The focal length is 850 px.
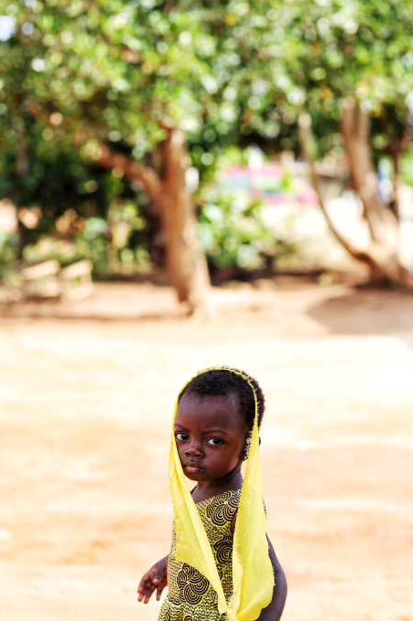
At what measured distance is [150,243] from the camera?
17224mm

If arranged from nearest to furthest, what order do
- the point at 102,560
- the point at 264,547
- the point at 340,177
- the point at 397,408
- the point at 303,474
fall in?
the point at 264,547 < the point at 102,560 < the point at 303,474 < the point at 397,408 < the point at 340,177

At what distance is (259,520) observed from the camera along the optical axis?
204cm

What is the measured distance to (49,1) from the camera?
9411mm

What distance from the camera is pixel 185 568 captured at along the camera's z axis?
220 centimetres

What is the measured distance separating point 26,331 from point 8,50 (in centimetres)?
350

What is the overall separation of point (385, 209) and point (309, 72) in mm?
4762

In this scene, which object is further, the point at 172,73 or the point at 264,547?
the point at 172,73

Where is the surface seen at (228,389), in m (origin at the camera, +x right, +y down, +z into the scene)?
(0.05, 0.19, 2.10)

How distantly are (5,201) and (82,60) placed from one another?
8.92 m

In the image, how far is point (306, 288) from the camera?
15.3 m

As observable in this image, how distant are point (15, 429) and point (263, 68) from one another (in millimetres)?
5927

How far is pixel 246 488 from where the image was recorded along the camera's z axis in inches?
79.1

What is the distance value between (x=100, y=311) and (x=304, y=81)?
14.8 feet

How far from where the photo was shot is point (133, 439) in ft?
21.1

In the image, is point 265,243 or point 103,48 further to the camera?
point 265,243

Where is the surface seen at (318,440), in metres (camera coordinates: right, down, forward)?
(0.84, 0.97, 6.38)

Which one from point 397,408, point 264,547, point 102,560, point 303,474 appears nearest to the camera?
point 264,547

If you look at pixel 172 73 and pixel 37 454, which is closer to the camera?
pixel 37 454

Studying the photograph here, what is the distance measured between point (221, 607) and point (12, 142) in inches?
426

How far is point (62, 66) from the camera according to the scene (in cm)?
956

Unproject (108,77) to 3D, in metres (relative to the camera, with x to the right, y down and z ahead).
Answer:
(-1.08, -2.59, 9.47)

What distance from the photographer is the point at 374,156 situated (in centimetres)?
1720
